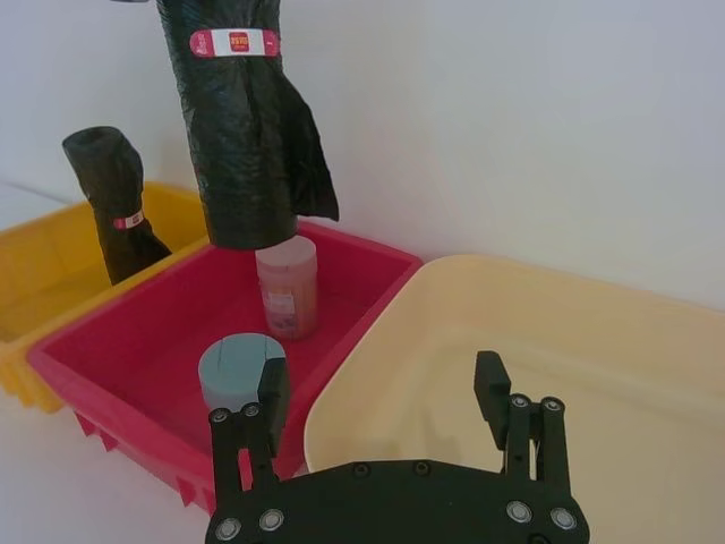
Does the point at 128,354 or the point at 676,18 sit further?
the point at 128,354

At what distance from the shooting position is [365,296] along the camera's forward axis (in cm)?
42.0

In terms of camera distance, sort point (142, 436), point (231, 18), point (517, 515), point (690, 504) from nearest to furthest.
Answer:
point (517, 515), point (231, 18), point (142, 436), point (690, 504)

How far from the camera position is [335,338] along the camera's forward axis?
390 millimetres

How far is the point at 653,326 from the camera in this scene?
13.16 inches

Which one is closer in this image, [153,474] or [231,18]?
[231,18]

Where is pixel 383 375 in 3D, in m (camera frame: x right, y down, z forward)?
(0.014, 0.075, 0.323)

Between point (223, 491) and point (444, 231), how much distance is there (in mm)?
306

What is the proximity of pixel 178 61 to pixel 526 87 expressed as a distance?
0.761 ft

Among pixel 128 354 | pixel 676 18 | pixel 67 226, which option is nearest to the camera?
pixel 676 18

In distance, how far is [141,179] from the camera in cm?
37.6

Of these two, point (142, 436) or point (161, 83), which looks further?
point (161, 83)

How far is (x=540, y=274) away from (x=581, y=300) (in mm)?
37

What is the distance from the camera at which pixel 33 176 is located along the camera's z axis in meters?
0.636

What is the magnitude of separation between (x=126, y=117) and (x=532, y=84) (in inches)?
17.14

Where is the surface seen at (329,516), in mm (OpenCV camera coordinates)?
(-8, 56, 102)

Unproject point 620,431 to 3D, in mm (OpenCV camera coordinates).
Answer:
(186, 116, 320)

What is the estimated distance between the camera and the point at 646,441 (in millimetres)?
313

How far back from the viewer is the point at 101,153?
0.345 m

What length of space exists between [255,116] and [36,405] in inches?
11.24

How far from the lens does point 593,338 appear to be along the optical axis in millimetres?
357

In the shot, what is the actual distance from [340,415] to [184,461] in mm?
88

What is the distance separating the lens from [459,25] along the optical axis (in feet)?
1.015
